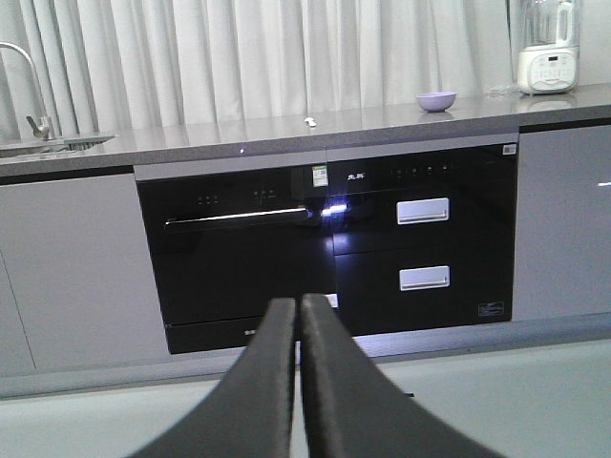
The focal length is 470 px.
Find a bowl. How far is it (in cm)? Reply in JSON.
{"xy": [435, 102], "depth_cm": 156.3}
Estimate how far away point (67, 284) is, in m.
1.51
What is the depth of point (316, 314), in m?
0.10
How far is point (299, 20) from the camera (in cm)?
191.7
